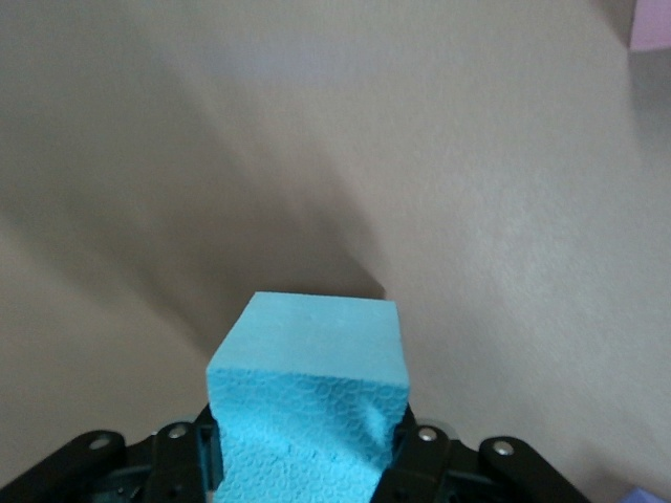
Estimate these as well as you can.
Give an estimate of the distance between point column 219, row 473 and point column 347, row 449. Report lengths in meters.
0.042 meters.
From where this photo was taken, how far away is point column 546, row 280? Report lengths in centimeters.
17.2 centimeters.
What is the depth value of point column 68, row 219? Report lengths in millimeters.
166 millimeters.
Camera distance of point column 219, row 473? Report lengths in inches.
4.9 inches.
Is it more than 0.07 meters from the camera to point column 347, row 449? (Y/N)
Y.
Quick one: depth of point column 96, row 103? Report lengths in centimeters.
14.9 centimeters.
